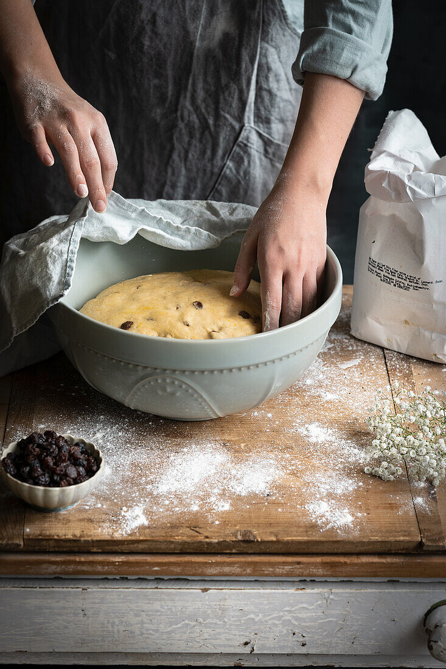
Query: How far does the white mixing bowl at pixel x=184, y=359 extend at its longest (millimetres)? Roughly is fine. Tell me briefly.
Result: close to 290 mm
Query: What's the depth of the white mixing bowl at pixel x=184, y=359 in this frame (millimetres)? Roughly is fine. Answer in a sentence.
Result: The white mixing bowl at pixel x=184, y=359 sits about 961 mm away.
